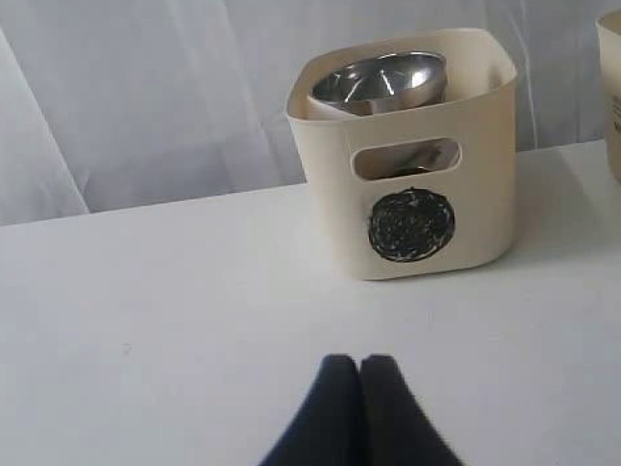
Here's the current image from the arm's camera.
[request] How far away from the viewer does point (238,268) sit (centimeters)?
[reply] I'd estimate 60.3 cm.
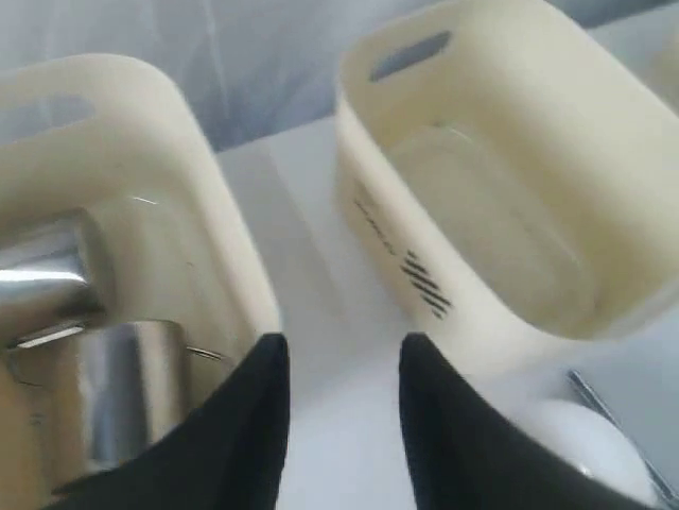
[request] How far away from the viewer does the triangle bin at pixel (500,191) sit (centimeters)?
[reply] I'd estimate 47.9 cm.
